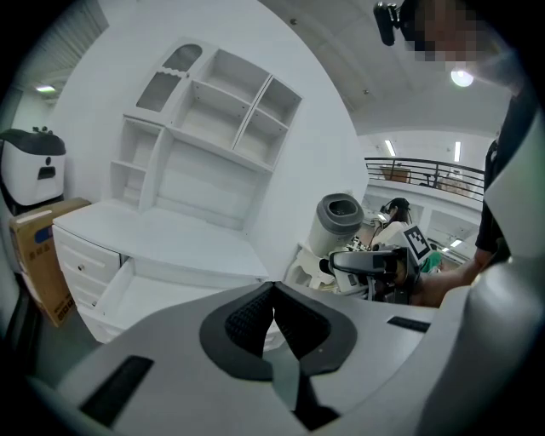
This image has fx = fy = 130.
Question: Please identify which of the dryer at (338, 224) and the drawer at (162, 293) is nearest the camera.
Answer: dryer

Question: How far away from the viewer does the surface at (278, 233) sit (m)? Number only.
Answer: 1.303

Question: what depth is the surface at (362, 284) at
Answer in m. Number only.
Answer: 0.162

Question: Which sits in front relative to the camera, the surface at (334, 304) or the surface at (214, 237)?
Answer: surface at (334, 304)

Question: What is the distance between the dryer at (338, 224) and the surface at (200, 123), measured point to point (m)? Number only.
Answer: 1.093

